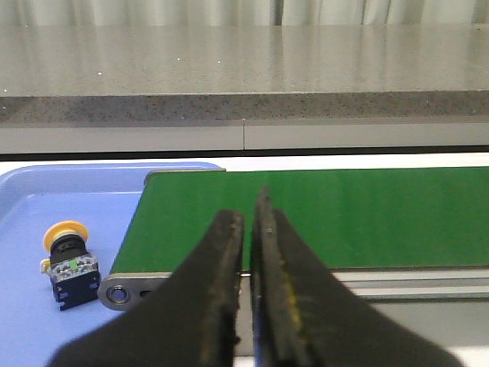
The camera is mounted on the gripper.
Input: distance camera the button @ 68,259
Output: The photo places the button @ 68,259 at a depth of 14.5 inches.
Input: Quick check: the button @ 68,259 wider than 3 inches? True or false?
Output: False
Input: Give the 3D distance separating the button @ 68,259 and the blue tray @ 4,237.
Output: Measured in 3D, the distance from the button @ 68,259 to the blue tray @ 4,237 is 5.0 inches.
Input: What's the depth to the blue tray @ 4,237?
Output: The estimated depth of the blue tray @ 4,237 from the camera is 17.6 inches.
